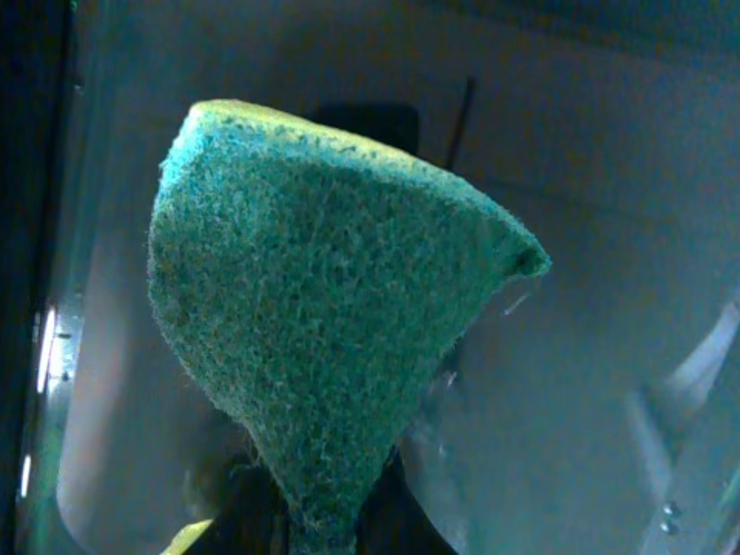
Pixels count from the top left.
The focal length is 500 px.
Input: Based on the hand-eye camera, up or down to aim at the green sponge near (x=335, y=255)?
(A) up
(B) down
Output: (A) up
Input: Which way, and how far, should the hand shift sideways to be centered on the green sponge near (x=335, y=255) in centimetres?
Output: 0.3cm to the right
